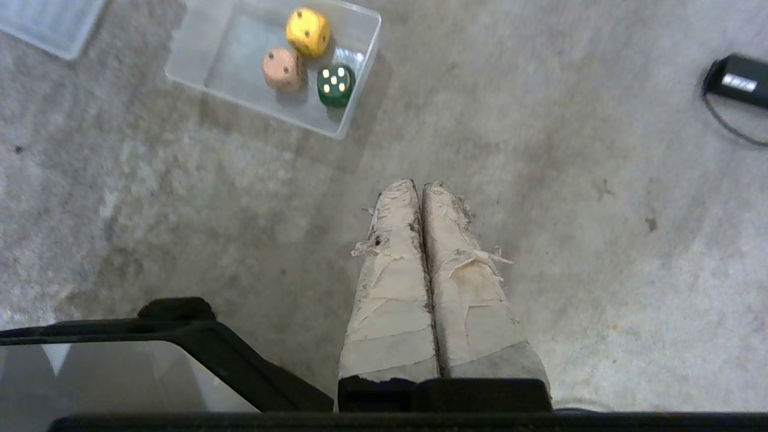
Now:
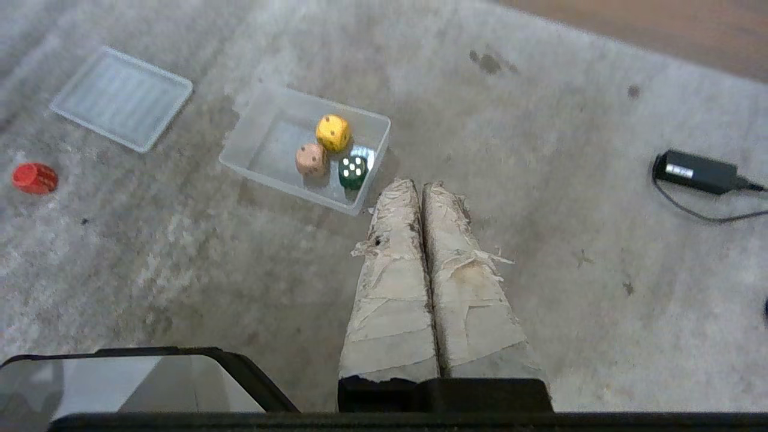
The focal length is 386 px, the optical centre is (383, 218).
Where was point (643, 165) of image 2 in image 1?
[693, 74]
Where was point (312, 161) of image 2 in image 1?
[283, 72]
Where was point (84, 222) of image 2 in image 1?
[18, 150]
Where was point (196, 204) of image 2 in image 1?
[149, 127]
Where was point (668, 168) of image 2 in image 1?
[726, 79]
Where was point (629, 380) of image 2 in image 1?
[638, 321]
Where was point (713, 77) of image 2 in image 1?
out of view
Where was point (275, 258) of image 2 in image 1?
[250, 192]
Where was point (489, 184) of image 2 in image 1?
[502, 99]
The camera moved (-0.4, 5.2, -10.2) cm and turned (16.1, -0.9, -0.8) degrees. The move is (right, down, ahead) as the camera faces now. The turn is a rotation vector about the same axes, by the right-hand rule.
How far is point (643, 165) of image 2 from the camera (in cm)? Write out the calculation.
In image 1: (693, 74)
Lens distortion: small
Corrected for the turn = (693, 74) rotated by (-16.1, 0.9, 0.8) degrees = (685, 192)
Parallax in x = 685 - 643 = 42 px
Pixels from centre = 685 - 383 = 302 px
Depth = (focal length × move right - pixels from centre × move ahead) / parallax = (386 × (-0.4) - 302 × (-10.2)) / 42 = (-154.4 - (-3080.4)) / 42 = 2926 / 42 = 69.7 cm
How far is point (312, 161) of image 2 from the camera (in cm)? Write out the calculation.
In image 1: (283, 72)
Lens distortion: small
Corrected for the turn = (283, 72) rotated by (-16.1, 0.9, 0.8) degrees = (297, 186)
Parallax in y = 186 - 161 = 25 px
Pixels from centre = 186 - 218 = -32 px
Depth = (focal length × move down - pixels from centre × move ahead) / parallax = (386 × 5.2 - (-32) × (-10.2)) / 25 = (2007.2 - 326.4) / 25 = 1680.8 / 25 = 67.2 cm
